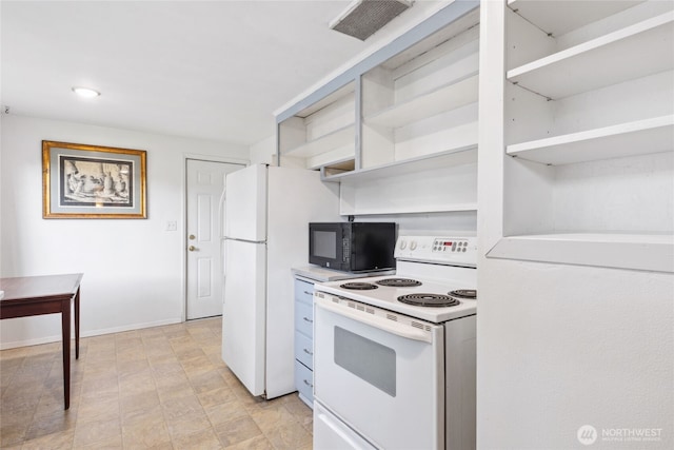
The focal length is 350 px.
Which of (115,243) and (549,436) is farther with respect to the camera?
(115,243)

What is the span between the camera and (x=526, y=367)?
98cm

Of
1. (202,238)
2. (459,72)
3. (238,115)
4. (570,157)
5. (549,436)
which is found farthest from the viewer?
(202,238)

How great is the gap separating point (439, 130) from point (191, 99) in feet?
6.84

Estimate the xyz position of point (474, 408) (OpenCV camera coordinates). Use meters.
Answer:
(0.51, 0.68, 1.29)

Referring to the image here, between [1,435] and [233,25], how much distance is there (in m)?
2.65

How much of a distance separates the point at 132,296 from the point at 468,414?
12.5 feet

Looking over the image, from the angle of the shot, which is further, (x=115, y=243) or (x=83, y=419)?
(x=115, y=243)

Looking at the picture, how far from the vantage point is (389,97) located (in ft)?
7.32

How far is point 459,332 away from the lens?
4.04 ft

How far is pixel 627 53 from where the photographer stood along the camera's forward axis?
0.91 meters

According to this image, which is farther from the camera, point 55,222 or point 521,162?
point 55,222

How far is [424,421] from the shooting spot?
3.90 feet

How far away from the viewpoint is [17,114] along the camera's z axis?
3.30 meters

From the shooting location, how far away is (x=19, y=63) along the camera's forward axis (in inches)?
88.3

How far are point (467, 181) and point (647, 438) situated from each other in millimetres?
1298

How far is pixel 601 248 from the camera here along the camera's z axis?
832mm

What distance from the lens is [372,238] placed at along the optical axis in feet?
7.36

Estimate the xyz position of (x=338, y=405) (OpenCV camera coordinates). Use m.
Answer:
(0.01, 0.83, 1.60)

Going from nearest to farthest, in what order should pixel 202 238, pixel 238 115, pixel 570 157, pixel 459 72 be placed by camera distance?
pixel 570 157, pixel 459 72, pixel 238 115, pixel 202 238

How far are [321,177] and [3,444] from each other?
2.43 meters

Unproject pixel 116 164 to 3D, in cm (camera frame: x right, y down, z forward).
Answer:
(-240, -65, 378)

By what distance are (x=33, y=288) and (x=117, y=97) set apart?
5.18 feet
